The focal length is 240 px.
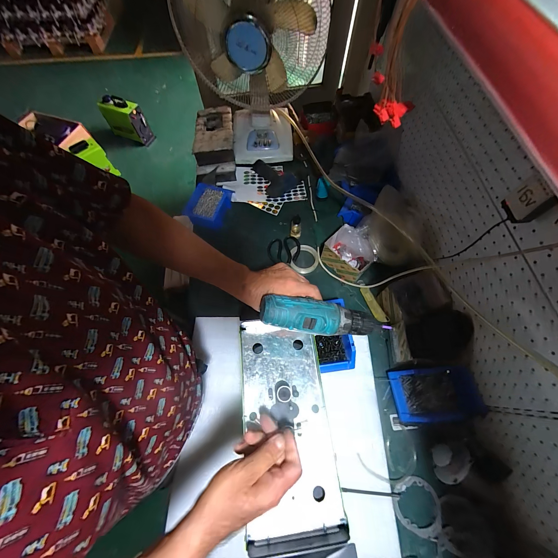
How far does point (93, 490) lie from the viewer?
194 mm

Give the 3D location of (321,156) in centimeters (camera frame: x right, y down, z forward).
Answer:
(17.7, -51.4, 101.1)

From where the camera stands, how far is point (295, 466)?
0.311 meters

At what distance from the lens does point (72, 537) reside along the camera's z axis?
17.8 centimetres

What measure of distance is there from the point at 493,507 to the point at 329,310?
0.593 m

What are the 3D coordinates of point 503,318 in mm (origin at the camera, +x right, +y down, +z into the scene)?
(470, 82, 504)

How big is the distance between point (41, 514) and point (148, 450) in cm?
14.2

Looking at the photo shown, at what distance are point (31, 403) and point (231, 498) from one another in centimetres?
22.2

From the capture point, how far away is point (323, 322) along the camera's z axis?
35.1 centimetres

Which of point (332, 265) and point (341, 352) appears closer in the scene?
point (341, 352)

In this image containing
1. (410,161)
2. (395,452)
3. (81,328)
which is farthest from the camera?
(410,161)

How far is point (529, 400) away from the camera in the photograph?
1.518 ft

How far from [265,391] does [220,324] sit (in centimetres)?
32.1

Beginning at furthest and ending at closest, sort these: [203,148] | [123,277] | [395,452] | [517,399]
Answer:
[203,148] → [395,452] → [517,399] → [123,277]

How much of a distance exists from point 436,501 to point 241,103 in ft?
4.024

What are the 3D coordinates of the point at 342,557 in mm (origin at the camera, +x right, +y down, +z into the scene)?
(78, 342, 295)

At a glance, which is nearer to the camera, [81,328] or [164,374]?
[81,328]

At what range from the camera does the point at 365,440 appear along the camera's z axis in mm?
586

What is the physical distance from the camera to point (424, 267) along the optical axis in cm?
49.1

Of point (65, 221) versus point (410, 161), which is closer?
point (65, 221)

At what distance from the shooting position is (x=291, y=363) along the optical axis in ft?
1.460

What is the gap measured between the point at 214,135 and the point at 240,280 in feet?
2.387

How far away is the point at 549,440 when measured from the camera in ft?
1.422
